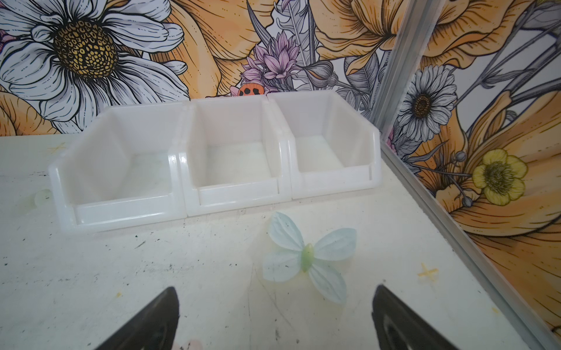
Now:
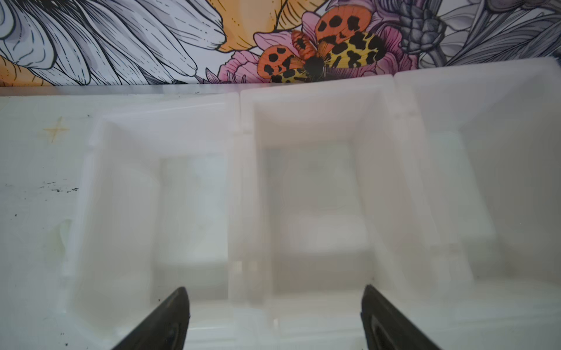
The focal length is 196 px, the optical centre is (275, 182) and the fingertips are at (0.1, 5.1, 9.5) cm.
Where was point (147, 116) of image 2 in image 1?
[136, 110]
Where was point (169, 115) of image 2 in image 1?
[149, 111]
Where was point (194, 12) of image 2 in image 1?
[173, 85]
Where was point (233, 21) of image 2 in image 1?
[194, 90]
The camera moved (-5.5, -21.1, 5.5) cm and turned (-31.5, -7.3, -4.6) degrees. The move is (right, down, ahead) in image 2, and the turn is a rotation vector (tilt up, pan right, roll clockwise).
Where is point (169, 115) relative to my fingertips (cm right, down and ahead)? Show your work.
In image 1: (149, 111)
Lens distortion: small
With the camera's turn undone = (149, 111) rotated by (31.5, 7.3, 4.6) degrees = (144, -62)
Shift in y = -62 − 115 = -177 px
Pixels from centre = -62 − 182 = -244 px
Depth = (focal length × move down − pixels from centre × move ahead) / shift = (196 × (-21.1) − (-244) × 5.5) / (-177) = (-4135.6 − (-1342)) / (-177) = -2793.6 / (-177) = 15.8 cm
Right of the camera ≈ -8.5 cm
Down from the camera ≈ -5.1 cm
From the fingertips = (right, down, depth) − fingertips = (-8.5, -5.1, 15.8) − (0.1, 5.1, 9.5) = (-8.6, -10.2, 6.3) cm
If I closed now, would that point be between the fingertips? no
